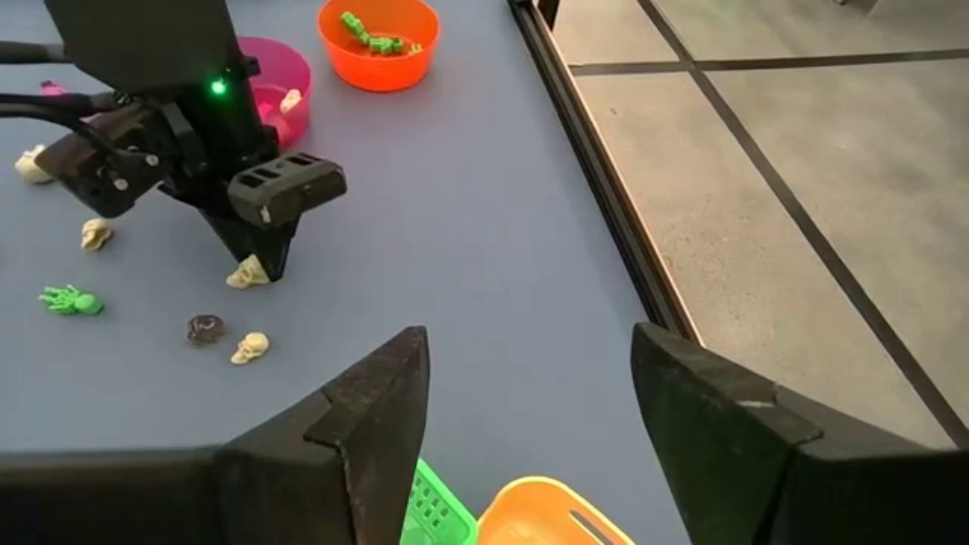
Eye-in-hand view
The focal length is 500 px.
Between the cream skull @ (253,345) and the orange cup @ (388,70), which sits closer to the tool tip?
a. the orange cup
b. the cream skull
b. the cream skull
gripper-frame offset to the green tray @ (439,523)?
a. 0.034 m to the left, 0.168 m up and 0.107 m forward
b. 0.034 m to the right, 0.168 m down and 0.107 m forward
c. 0.034 m to the left, 0.168 m down and 0.107 m forward
d. 0.034 m to the right, 0.168 m up and 0.107 m forward
c. 0.034 m to the left, 0.168 m down and 0.107 m forward
